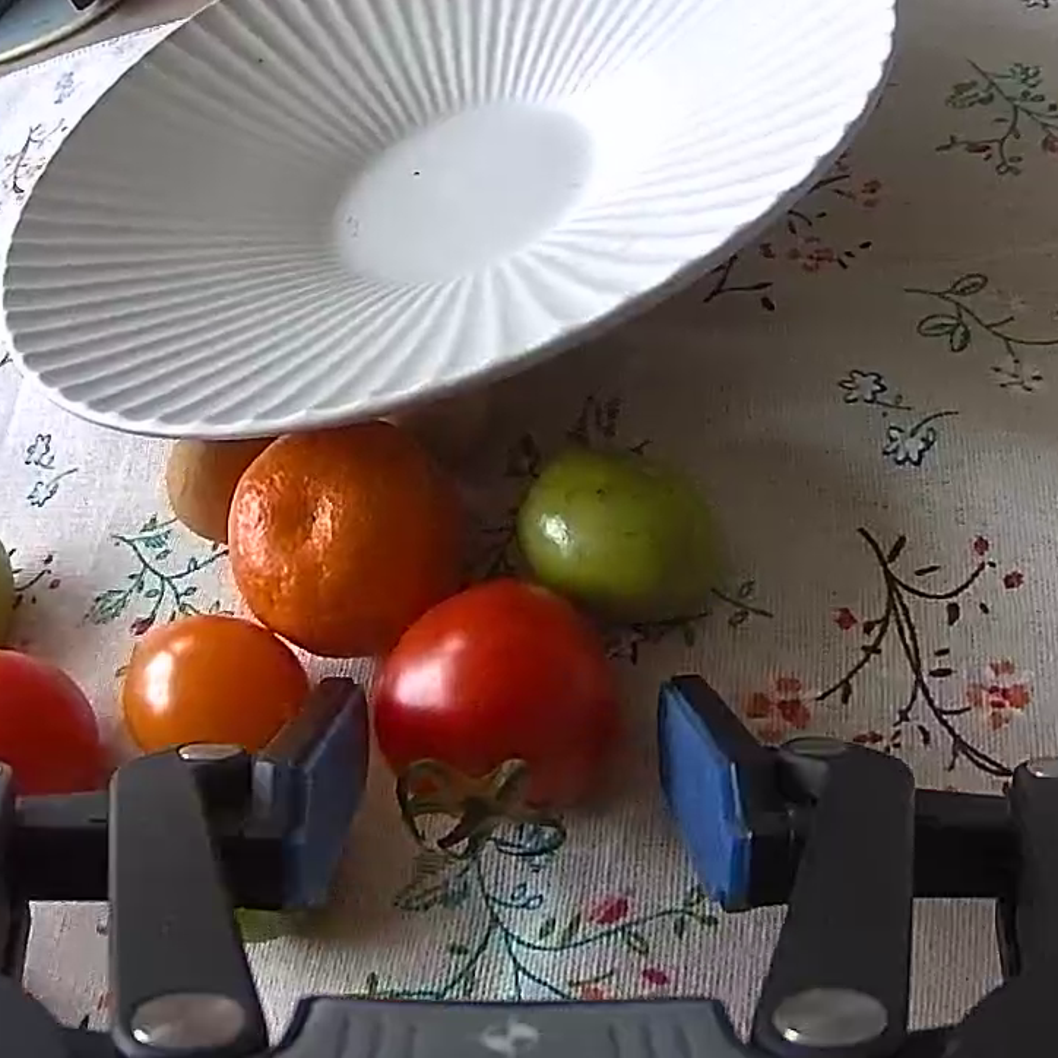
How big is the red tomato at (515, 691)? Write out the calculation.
Actual size ≈ 3.5 cm
Endpoints: (379, 672), (620, 707)
Size in pixels = √((620 - 379)² + (707 - 672)²) = 244 px
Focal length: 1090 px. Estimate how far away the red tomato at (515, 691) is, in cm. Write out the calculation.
Depth = focal length × actual size / size in pixels = 1090 × 3.5 / 244 = 15.6 cm
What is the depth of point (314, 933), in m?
0.161
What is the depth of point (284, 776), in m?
0.102
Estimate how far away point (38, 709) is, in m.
0.177
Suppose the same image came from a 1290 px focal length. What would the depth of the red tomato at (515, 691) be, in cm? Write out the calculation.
Depth = focal length × actual size / size in pixels = 1290 × 3.5 / 244 = 18.5 cm
